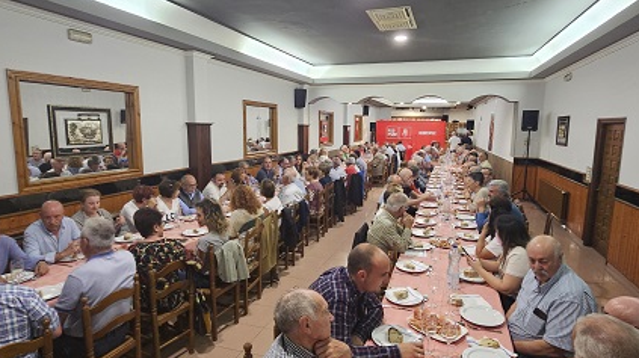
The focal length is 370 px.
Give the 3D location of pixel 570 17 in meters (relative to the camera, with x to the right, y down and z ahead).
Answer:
(3.75, -2.41, 5.38)

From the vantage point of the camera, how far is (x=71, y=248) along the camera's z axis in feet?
10.3

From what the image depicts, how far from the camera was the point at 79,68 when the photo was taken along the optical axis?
4.55 metres

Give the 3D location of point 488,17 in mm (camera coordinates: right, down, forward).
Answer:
(2492, -2372, 5330)

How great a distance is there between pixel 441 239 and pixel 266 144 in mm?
6606

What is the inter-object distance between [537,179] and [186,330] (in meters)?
8.57

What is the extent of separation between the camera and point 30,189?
13.4 feet

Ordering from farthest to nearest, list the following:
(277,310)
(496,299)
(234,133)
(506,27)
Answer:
(234,133) > (506,27) > (496,299) > (277,310)

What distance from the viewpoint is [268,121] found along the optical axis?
10342 mm

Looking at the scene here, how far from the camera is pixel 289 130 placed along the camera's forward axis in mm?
9989

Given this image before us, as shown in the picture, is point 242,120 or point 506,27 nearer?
point 506,27

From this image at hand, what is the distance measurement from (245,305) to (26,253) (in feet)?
6.31

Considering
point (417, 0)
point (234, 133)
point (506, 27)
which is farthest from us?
point (234, 133)

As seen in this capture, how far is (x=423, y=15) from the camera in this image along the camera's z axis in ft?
17.4

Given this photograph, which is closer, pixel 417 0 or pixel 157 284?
pixel 157 284

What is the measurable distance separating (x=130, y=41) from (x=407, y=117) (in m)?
20.3

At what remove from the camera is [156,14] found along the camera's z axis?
16.4ft

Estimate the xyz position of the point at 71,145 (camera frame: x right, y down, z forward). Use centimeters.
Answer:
(-411, -55, 620)

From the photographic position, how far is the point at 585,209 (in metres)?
5.97

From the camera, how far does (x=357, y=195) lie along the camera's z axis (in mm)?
7914

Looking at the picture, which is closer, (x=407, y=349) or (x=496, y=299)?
(x=407, y=349)

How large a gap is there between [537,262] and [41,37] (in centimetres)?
519

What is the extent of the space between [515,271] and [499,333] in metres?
0.78
